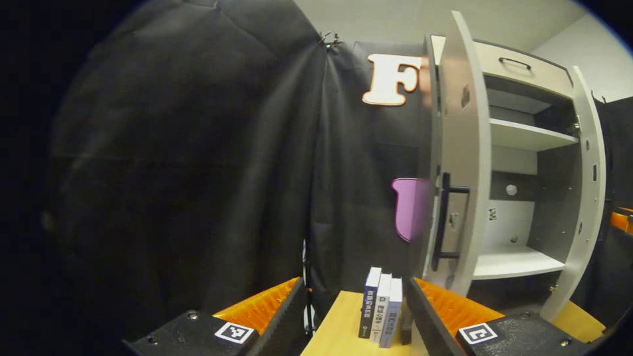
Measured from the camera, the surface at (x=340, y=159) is 84.8cm away.
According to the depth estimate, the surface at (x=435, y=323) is 6.6cm from the camera.
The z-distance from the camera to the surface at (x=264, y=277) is 58.7cm.
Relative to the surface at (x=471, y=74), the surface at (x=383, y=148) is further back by 61.4cm.
